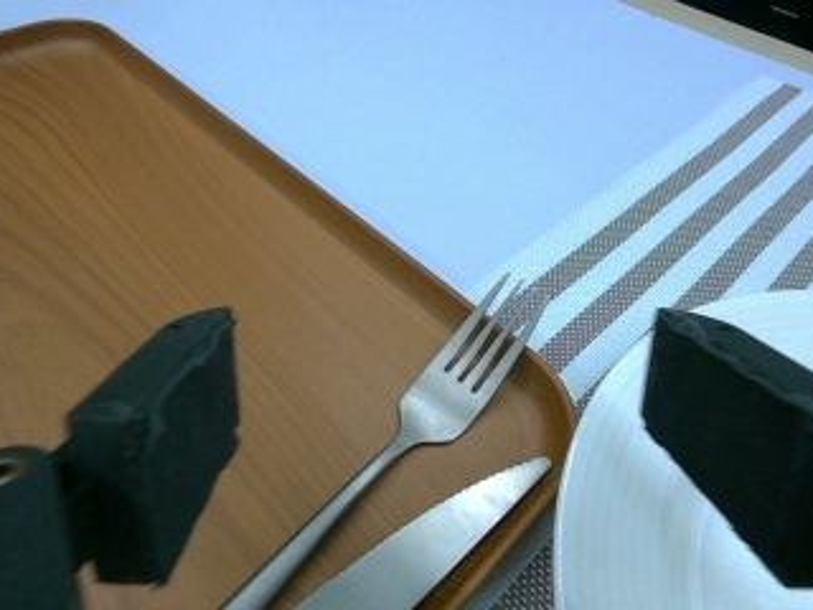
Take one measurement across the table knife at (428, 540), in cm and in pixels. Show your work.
True span ≈ 1.5 cm
Opposite edges: (415, 523), (448, 567)
Apparent span = √((448 - 415)² + (567 - 523)²) = 55 px
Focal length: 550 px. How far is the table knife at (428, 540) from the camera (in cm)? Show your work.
Distance = focal length × true span / apparent span = 550 × 1.5 / 55 = 15.0 cm
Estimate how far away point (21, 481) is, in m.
0.06
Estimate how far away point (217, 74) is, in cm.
32.8
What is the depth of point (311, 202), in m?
0.24
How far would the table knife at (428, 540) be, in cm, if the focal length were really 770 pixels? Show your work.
Distance = focal length × true span / apparent span = 770 × 1.5 / 55 = 21.0 cm
